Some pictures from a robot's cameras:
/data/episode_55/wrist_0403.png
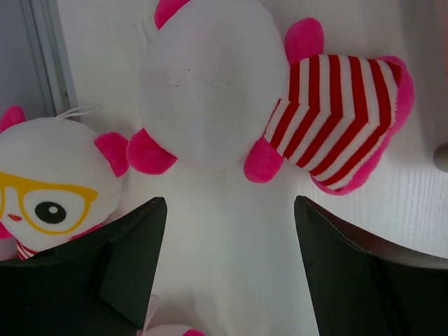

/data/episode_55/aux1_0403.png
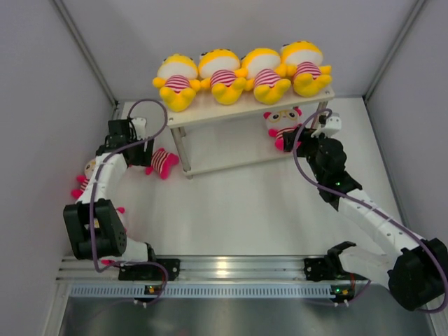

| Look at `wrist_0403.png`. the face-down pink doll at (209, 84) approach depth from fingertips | 0.066 m |
